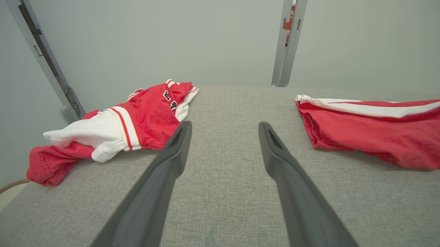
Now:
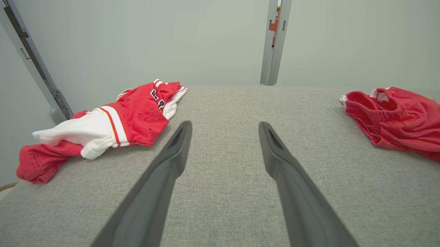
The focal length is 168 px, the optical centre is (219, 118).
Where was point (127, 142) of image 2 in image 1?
[139, 146]
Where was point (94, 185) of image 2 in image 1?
[105, 190]
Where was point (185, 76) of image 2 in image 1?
[195, 75]
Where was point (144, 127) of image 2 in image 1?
[157, 130]
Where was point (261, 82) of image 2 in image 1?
[272, 83]
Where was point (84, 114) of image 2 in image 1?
[95, 114]
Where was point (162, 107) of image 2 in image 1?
[174, 108]
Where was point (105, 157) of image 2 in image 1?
[116, 160]
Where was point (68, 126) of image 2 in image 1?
[79, 128]
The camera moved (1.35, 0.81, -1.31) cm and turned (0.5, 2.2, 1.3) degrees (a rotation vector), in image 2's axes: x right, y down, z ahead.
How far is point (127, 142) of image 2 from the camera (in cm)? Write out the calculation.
Match in image 1: (139, 146)
Lens distortion: small
Corrected for the turn = (139, 146) rotated by (-0.5, -2.2, -1.3) degrees = (131, 150)
Shift in y = 150 - 142 = 8 px, too small to triangulate
Depth by eye ~ 23.5 cm
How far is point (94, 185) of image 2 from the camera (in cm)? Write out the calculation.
Match in image 1: (105, 190)
Lens distortion: small
Corrected for the turn = (105, 190) rotated by (-0.5, -2.2, -1.3) degrees = (97, 196)
Shift in y = 196 - 185 = 11 px
Pixels from centre = 196 - 118 = 78 px
Depth = (focal length * move down - pixels from centre * move ahead) / shift = (168 * 0.81 - 78 * (-1.31)) / 11 = (136.08 - (-102.18)) / 11 = 238.26 / 11 = 21.7 cm
